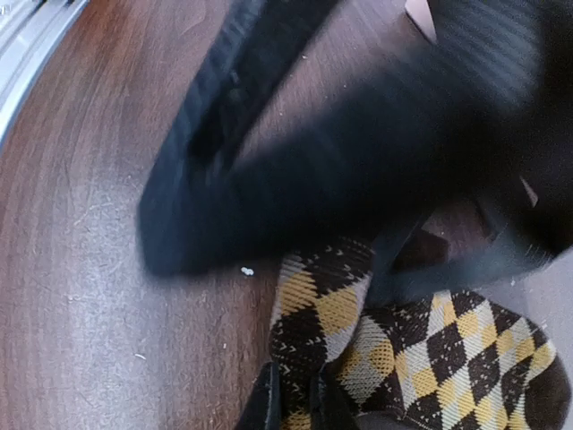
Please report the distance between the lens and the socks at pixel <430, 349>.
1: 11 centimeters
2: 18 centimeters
1: 11 centimeters
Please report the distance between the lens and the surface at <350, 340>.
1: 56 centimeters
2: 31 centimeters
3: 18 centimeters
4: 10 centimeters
4: 10 centimeters
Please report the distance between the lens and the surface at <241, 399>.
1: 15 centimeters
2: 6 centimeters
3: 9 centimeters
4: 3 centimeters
3: 9 centimeters
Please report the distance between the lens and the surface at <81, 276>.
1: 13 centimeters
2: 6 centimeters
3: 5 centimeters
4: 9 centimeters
4: 9 centimeters
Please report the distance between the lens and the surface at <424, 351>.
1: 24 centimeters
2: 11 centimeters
2: 11 centimeters
